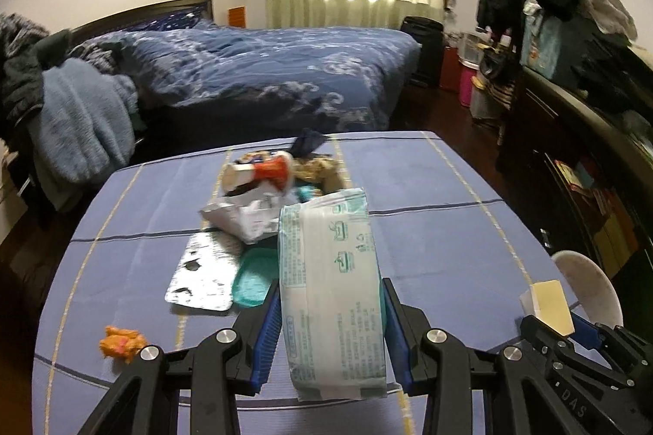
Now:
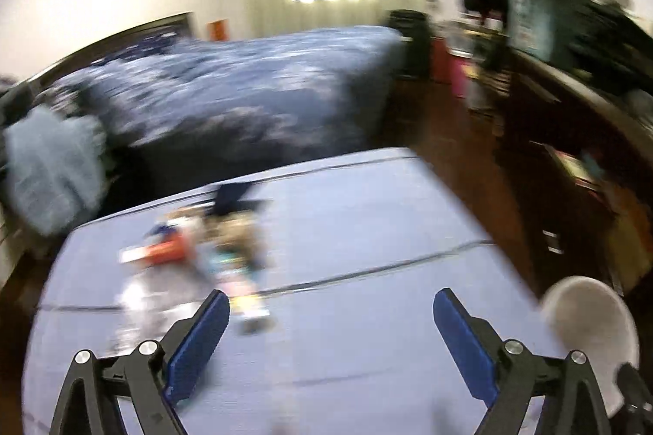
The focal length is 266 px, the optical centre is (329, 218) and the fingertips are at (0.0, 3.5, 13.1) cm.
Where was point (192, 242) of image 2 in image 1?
[291, 169]
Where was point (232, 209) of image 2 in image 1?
[308, 156]
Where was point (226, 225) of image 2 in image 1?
[313, 164]
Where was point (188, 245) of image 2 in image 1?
[289, 170]
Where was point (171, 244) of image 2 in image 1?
[277, 164]
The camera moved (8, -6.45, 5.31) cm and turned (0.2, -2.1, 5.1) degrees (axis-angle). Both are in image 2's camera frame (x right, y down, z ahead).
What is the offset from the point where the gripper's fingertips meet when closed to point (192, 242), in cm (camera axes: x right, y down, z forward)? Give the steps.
In image 1: (291, 169)
Lens distortion: too large to triangulate
Depth ≈ 20.2 cm
Right of the camera ≈ -11.5 cm
Down from the camera ≈ 2.1 cm
From the fingertips = (right, down, depth) - fingertips = (-11.5, 2.1, 20.2) - (0.0, 3.5, 13.1) = (-11.5, -1.4, 7.1) cm
Between the fingers? no
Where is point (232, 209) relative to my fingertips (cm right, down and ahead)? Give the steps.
In image 1: (308, 156)
Lens distortion: small
Without the rotation = (308, 156) rotated by (-0.2, 2.1, -5.1) degrees = (312, 159)
Parallax in x = 312 - 232 = 80 px
Pixels from centre = 312 - 329 = -17 px
Depth = (focal length * move right - pixels from centre * move ahead) / parallax = (266 * 8 - (-17) * 5.31) / 80 = (2128 - (-90.27)) / 80 = 2218.27 / 80 = 27.7 cm
Right of the camera ≈ -10.7 cm
Down from the camera ≈ -0.9 cm
From the fingertips = (right, down, depth) - fingertips = (-10.7, -0.9, 27.7) - (0.0, 3.5, 13.1) = (-10.7, -4.4, 14.6) cm
Between the fingers? no
